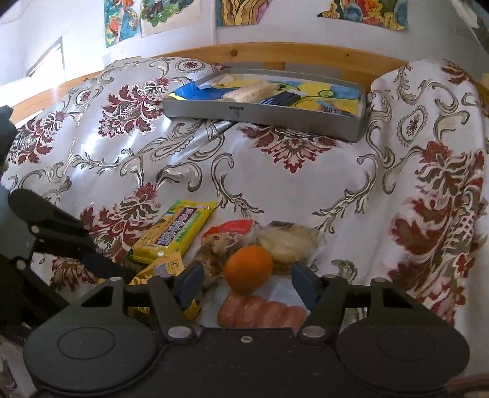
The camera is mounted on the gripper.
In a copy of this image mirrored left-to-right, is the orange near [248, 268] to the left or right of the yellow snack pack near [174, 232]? left
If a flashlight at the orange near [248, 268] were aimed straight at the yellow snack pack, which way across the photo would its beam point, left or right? left
